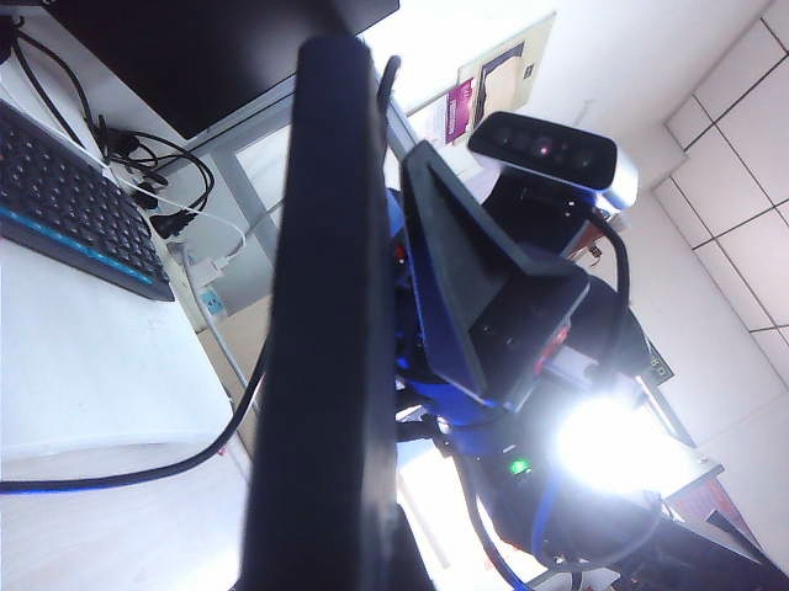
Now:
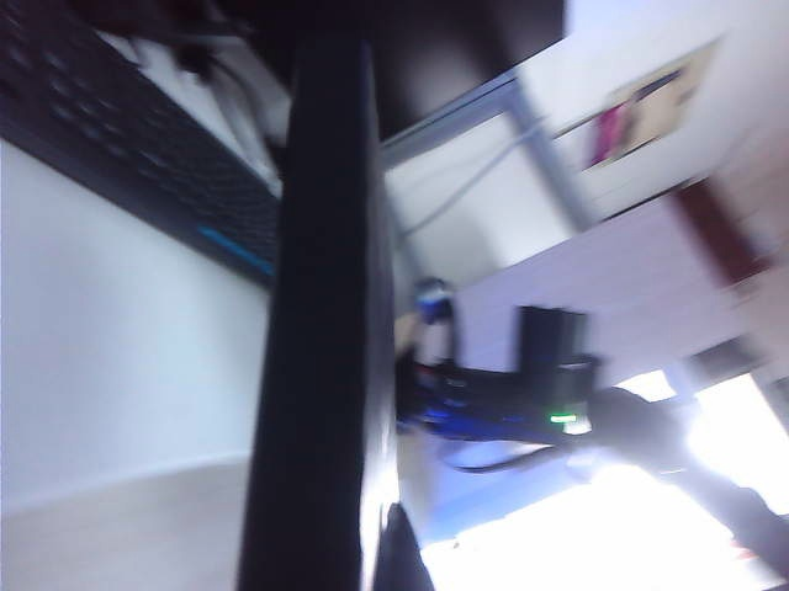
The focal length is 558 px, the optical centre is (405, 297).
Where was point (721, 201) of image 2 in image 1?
hidden
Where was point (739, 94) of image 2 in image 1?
[578, 66]
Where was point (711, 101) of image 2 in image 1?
[554, 74]
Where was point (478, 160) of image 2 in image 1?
hidden
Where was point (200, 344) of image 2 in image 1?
[11, 337]
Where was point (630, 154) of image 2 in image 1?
hidden
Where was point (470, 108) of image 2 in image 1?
hidden
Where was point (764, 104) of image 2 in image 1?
[602, 75]
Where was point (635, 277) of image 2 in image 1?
hidden
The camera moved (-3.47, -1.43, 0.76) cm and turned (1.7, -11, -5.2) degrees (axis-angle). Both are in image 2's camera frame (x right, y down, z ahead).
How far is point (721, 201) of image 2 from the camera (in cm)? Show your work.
Match in image 1: hidden, so can't triangulate
Depth by eye ≈ 221.8 cm
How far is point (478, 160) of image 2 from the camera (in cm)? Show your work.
Match in image 1: hidden, so can't triangulate
Depth by eye ≈ 92.9 cm
